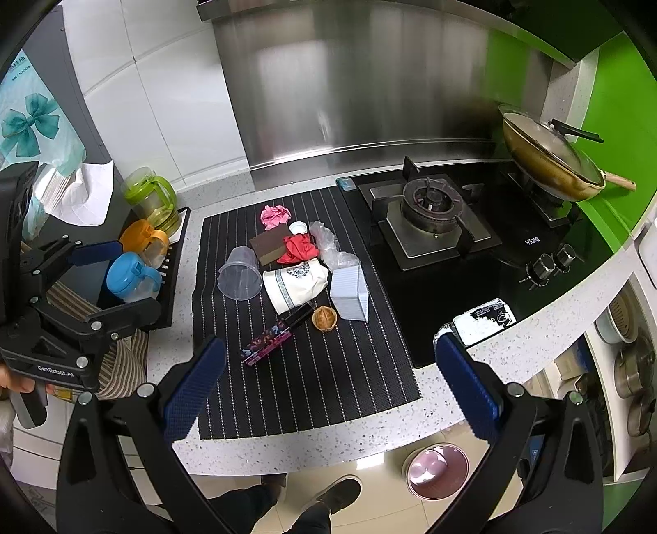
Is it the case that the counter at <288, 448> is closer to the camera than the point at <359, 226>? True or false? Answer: True.
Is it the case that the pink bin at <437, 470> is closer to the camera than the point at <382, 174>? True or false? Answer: False.
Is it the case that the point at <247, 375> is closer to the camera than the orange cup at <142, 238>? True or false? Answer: True.
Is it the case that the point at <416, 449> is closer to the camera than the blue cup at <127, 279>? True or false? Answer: False.
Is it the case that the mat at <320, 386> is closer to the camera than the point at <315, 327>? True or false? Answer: True.
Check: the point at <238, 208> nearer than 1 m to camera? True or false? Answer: True.
